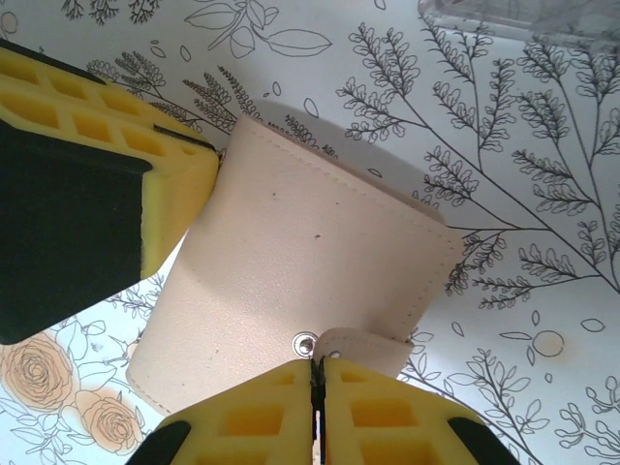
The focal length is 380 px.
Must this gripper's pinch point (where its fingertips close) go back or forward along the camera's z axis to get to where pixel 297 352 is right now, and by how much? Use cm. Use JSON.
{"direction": "forward", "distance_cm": 2.3}

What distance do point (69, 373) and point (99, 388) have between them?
0.050 ft

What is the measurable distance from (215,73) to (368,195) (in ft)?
0.22

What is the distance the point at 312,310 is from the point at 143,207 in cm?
5.5

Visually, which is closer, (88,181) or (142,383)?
(88,181)

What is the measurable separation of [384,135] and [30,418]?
0.20 metres

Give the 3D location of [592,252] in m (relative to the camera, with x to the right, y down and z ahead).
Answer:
(0.084, 0.006, 0.113)

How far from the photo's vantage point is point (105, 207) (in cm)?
8.1

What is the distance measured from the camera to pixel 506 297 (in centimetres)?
12.0

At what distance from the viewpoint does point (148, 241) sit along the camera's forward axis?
9.5cm

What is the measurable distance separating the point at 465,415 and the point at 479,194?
0.240 ft

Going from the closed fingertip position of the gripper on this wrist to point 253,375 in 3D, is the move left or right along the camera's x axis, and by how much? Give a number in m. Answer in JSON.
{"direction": "left", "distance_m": 0.020}

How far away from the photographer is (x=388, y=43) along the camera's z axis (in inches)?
4.51

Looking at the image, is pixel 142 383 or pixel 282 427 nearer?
pixel 282 427

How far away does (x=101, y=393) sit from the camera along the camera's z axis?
0.16m

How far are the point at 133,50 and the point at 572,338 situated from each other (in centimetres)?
17.5

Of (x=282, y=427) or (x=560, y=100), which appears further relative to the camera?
(x=560, y=100)

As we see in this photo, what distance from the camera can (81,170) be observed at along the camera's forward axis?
0.07 metres

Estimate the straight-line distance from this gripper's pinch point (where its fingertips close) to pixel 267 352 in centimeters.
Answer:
3.0

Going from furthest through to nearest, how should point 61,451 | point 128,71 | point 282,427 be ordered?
1. point 61,451
2. point 128,71
3. point 282,427

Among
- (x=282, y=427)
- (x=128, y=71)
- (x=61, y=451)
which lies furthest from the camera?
(x=61, y=451)

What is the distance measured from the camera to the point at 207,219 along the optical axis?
120 millimetres

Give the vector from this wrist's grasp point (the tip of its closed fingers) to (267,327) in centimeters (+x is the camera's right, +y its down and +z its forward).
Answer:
(-1.5, -0.6, 2.4)

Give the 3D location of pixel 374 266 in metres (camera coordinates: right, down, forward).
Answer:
(0.018, 0.010, 0.110)

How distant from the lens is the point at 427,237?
0.11 meters

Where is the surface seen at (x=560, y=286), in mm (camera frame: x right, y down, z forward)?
(77, 17, 116)

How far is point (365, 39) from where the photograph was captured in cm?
11.6
